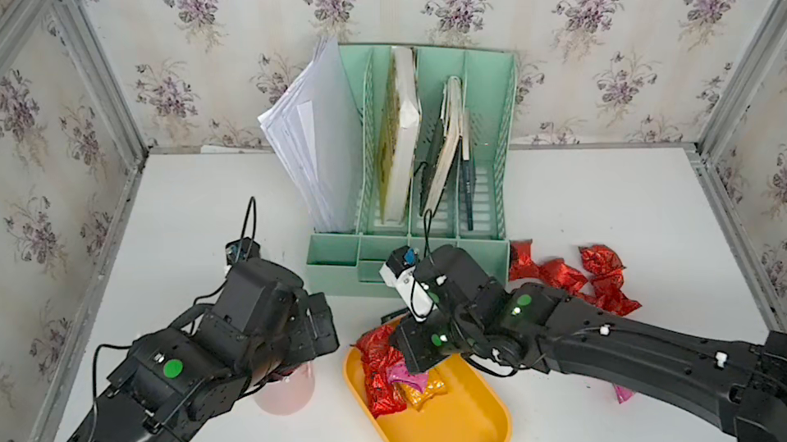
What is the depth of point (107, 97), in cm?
113.4
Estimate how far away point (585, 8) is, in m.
1.062
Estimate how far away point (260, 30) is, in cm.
107.5
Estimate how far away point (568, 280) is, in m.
0.999
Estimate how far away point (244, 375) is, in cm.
51.8
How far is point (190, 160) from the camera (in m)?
1.254
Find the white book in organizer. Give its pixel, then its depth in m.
(403, 109), 0.910 m
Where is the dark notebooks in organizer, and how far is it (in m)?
(449, 145), 0.977 m
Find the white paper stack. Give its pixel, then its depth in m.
(314, 125), 0.920 m
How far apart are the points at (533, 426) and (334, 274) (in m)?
0.380
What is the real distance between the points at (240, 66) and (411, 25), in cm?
33.3
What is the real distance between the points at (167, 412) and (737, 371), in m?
0.441
